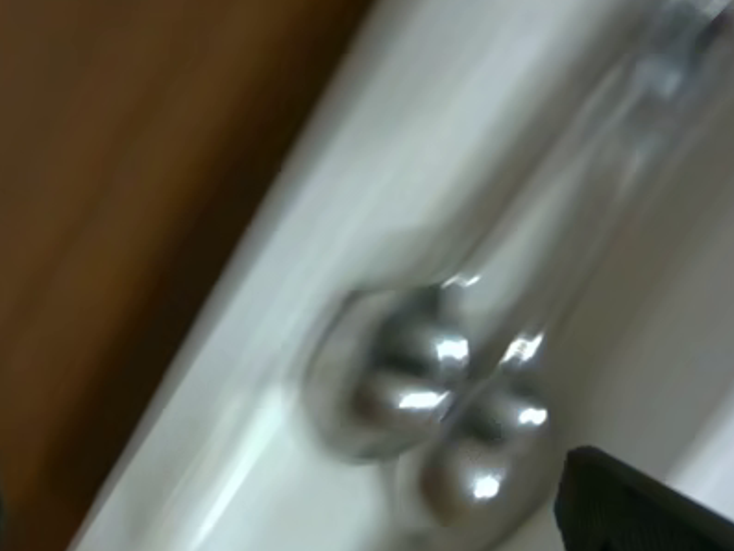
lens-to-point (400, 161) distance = 18.6 cm
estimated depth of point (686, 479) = 19.6 cm
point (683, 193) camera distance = 19.0 cm
